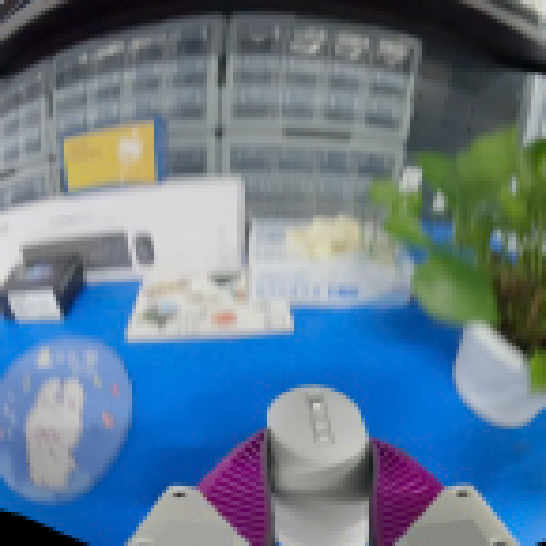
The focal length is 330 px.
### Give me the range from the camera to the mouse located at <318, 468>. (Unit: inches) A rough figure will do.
4 inches or so.

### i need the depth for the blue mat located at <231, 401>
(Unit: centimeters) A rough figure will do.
Approximately 30 centimeters.

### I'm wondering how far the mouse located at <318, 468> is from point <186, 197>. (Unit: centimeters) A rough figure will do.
Around 38 centimeters, point to point.

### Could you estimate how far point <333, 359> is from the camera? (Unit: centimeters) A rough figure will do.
Around 35 centimeters.

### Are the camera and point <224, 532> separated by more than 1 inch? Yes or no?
Yes.

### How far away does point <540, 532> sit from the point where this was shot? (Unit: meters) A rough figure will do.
Around 0.14 meters.

